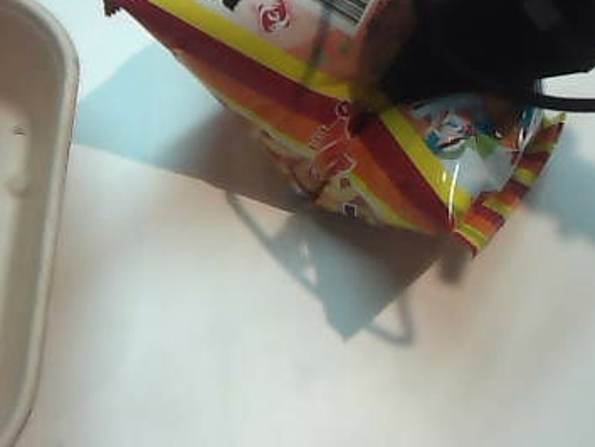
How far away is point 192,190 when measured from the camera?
322mm

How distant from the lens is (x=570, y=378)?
0.321m

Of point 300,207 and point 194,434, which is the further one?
point 300,207

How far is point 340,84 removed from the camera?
0.264 meters

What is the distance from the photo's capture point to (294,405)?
29.2 centimetres

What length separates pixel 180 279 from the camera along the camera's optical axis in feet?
0.997

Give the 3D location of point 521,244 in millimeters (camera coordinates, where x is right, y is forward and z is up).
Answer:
(103, 345, -10)

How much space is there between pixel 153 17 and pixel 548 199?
0.206 meters

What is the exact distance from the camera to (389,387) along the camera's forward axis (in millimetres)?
303

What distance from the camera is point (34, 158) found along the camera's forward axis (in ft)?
0.988

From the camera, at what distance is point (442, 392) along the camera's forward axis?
307 millimetres

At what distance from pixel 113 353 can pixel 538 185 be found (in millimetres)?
209

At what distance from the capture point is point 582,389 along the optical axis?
0.321m

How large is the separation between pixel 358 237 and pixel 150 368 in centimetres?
10.3

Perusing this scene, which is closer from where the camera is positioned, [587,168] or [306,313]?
[306,313]

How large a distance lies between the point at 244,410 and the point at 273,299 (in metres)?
0.045

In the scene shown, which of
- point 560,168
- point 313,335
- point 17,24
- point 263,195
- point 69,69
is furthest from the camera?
point 560,168

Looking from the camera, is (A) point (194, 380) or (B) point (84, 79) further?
(B) point (84, 79)

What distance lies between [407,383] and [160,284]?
0.106m

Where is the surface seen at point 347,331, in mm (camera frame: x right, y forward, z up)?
(20, 309, -44)

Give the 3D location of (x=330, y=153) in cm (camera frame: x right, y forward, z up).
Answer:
(1.2, 27.4, 2.5)

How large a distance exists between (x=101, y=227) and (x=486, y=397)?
0.169 meters

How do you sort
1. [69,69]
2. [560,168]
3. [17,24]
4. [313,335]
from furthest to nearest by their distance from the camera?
[560,168] > [313,335] > [17,24] > [69,69]
